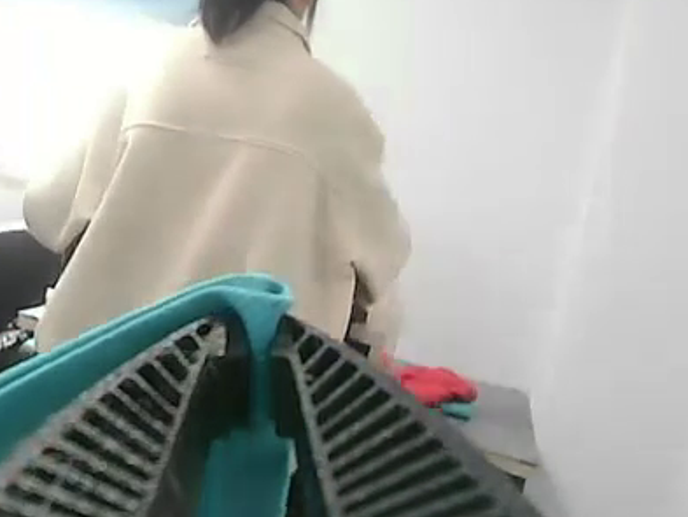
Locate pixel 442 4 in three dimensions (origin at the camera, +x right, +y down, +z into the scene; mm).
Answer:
(210, -543, 1680)

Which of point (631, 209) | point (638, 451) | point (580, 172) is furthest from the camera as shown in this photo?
point (580, 172)

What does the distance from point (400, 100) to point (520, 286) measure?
46.5cm

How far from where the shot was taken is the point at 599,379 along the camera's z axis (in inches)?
56.45

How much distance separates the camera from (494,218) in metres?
1.679

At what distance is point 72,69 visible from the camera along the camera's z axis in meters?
2.095

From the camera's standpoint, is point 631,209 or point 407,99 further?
point 407,99

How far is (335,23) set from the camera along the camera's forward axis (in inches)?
67.93

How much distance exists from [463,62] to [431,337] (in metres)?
0.586

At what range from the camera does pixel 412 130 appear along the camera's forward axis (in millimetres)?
1707

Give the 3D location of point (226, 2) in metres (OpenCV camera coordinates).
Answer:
(-0.138, -0.303, 0.915)

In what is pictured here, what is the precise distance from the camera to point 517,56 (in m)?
1.654

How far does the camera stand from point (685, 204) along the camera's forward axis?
124.5 cm

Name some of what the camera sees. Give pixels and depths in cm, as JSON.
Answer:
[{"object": "plain white wall", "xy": [603, 42], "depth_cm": 161.3}]

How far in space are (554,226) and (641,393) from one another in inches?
18.21

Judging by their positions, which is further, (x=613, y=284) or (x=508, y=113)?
(x=508, y=113)

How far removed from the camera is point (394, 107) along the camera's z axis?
1.711m

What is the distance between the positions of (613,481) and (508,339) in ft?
1.354
